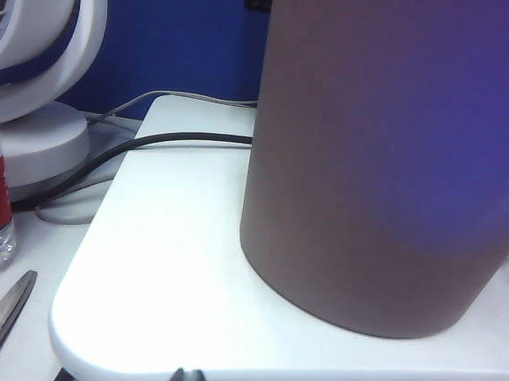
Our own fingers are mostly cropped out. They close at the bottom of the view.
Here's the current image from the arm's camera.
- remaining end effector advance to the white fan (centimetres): 32.6
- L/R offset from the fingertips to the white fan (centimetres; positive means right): -17.6
